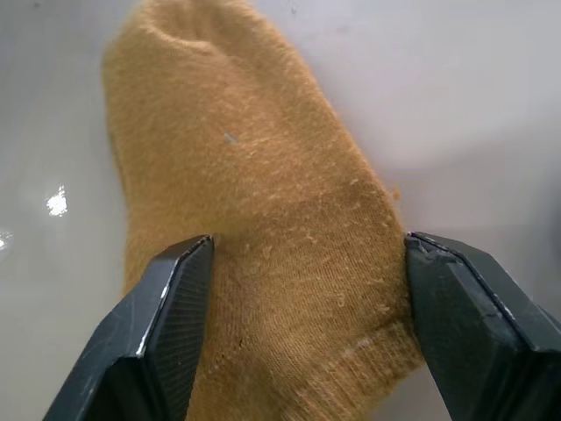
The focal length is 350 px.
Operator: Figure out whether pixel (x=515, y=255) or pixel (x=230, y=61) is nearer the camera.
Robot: pixel (x=515, y=255)
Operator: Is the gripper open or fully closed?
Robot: Open
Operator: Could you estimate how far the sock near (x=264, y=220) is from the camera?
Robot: 3.9 inches
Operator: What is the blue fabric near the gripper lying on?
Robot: The fabric is not blue but orange-brown, and it is lying on a pale, shiny surface.
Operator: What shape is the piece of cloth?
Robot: It is a long, roughly rectangular strip that narrows to a rounded end at the top.
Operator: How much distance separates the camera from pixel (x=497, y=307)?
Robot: 2.5 inches
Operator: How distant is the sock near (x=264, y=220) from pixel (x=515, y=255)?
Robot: 2.8 inches
